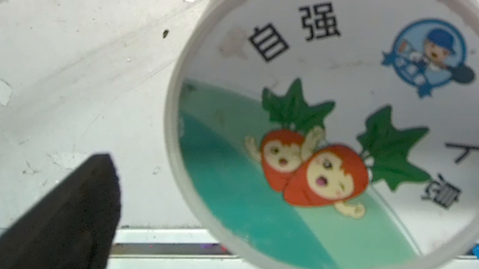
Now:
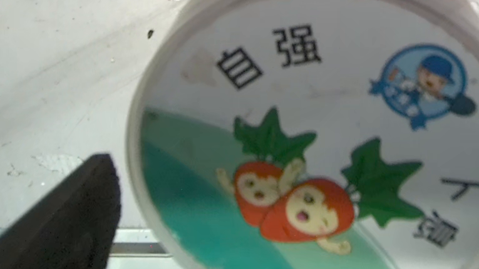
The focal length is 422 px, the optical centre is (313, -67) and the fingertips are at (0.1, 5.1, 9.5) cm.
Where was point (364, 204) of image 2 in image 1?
[377, 168]
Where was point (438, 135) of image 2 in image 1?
[442, 102]
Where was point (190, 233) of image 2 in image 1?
[220, 200]
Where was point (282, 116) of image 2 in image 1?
[305, 86]
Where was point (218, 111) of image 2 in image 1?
[248, 83]
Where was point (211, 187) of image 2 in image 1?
[241, 155]
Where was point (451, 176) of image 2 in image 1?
[454, 140]
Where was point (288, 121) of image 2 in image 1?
[310, 91]
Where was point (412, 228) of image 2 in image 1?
[420, 191]
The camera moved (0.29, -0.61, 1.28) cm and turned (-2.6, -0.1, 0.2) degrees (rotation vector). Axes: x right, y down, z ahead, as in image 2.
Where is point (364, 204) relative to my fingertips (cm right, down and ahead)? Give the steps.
In image 1: (377, 168)
Lens distortion: small
Corrected for the turn = (377, 168) rotated by (2.6, 0.1, -0.2) degrees = (377, 143)
Disparity in y = 143 - 204 = -61 px
Pixels from centre = 143 - (-67) = 210 px
Depth = (focal length * move down - pixels from centre * move ahead) / disparity = (422 * (-0.61) - 210 * 1.28) / (-61) = (-257.42 - 268.8) / (-61) = -526.22 / (-61) = 8.6 cm
Right of the camera: about 1.1 cm
Down from the camera: about 5.2 cm
Offset = (right, down, depth) - fingertips = (1.1, 5.2, 8.6) - (0.1, 5.1, 9.5) = (1.0, 0.1, -0.9) cm
Would closing now pinch that exact spot? yes
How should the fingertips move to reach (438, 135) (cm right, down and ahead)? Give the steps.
In image 1: (442, 102)
Lens distortion: small
Corrected for the turn = (442, 102) rotated by (2.6, 0.1, -0.2) degrees = (441, 80)
Disparity in y = 80 - 135 = -55 px
Pixels from centre = 80 - (-67) = 147 px
Depth = (focal length * move down - pixels from centre * move ahead) / disparity = (422 * (-0.61) - 147 * 1.28) / (-55) = (-257.42 - 188.16) / (-55) = -445.58 / (-55) = 8.1 cm
Right of the camera: about 2.4 cm
Down from the camera: about 3.6 cm
Offset = (right, down, depth) - fingertips = (2.4, 3.6, 8.1) - (0.1, 5.1, 9.5) = (2.3, -1.5, -1.4) cm
Would closing now pinch that exact spot? no
